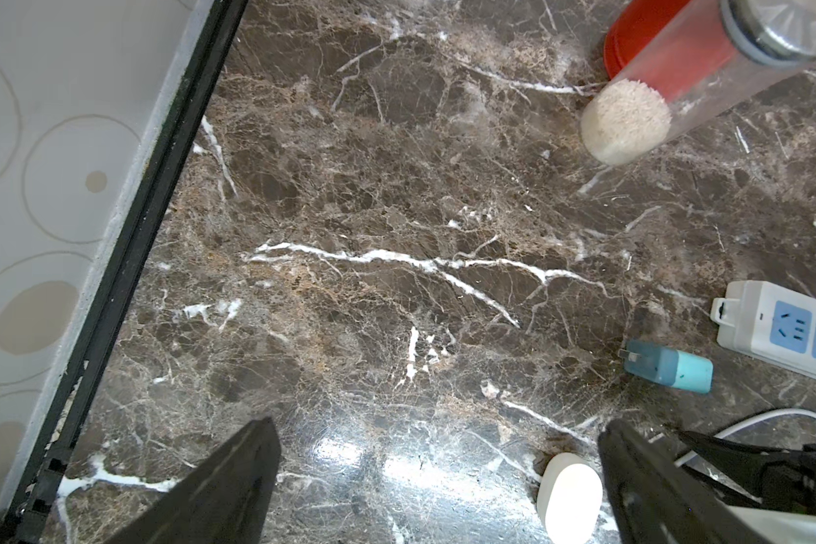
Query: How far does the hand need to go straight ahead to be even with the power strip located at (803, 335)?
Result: 15.2 cm
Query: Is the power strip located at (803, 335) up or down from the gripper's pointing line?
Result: down
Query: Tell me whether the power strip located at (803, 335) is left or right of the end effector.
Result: right
